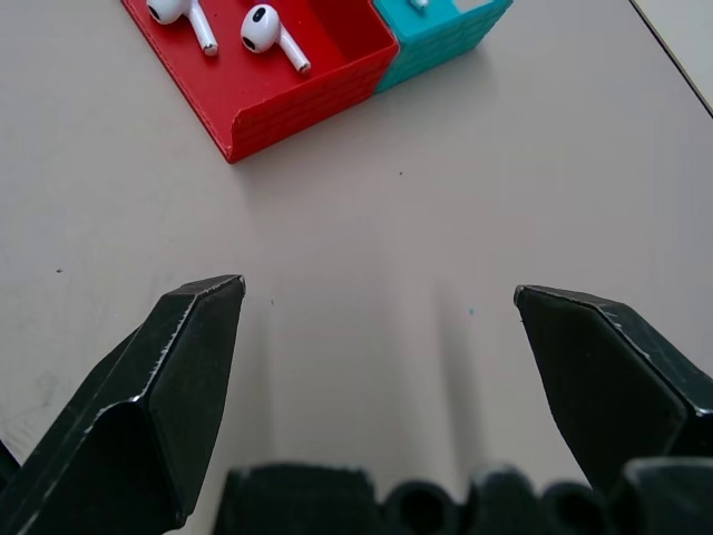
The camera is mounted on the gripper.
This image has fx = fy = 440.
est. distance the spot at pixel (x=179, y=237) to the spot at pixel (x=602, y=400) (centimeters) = 13.7
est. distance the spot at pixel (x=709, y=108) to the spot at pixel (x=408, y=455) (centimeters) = 30.1
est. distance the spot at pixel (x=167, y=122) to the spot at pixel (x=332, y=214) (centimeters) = 7.3
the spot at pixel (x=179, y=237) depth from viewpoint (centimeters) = 15.7
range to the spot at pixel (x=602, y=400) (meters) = 0.072
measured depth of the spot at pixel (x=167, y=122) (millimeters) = 169
